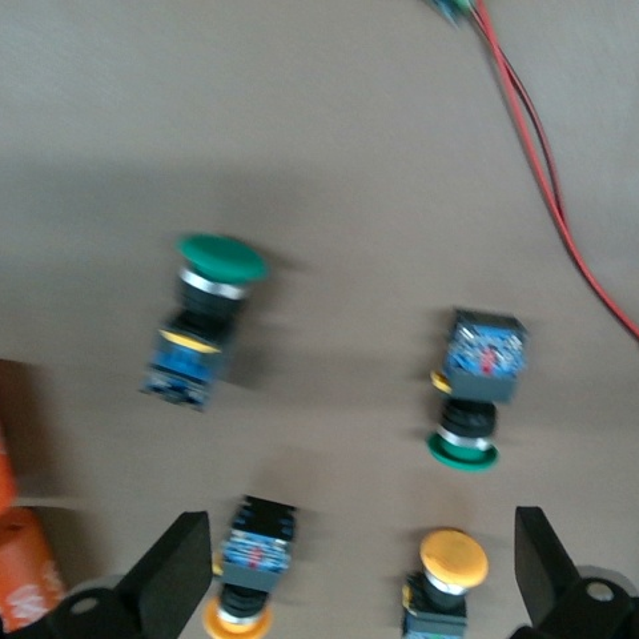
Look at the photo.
> how to center the jaws on the yellow-cap button at x=454, y=558? left or right, up or down, how much
Options: left 4.3cm / up 8.3cm | right 4.3cm / up 8.3cm | right 4.3cm / down 8.3cm | left 4.3cm / down 8.3cm
right 4.3cm / down 8.3cm
> What is the depth value of the orange labelled cylinder at x=13, y=578?
Options: 39.1cm | 27.7cm | 19.6cm | 55.2cm
27.7cm
> How far must the jaws travel forward to reach the level of the yellow-cap button at x=454, y=558?
Options: 19.1cm | 5.4cm | 12.5cm | 8.2cm
12.5cm
> Could you work out how far sideways the hand must move to line up with the orange labelled cylinder at x=13, y=578?
Options: right 19.7cm | left 19.7cm
left 19.7cm
> Is the green-capped button at x=224, y=260 at a distance of less than 24cm from the tips of the gripper fingers?
Options: Yes | No
Yes
> vertical distance from gripper axis to the orange labelled cylinder at x=13, y=578 (end-effector frame)?
Options: up 8.4cm | down 8.4cm
down 8.4cm
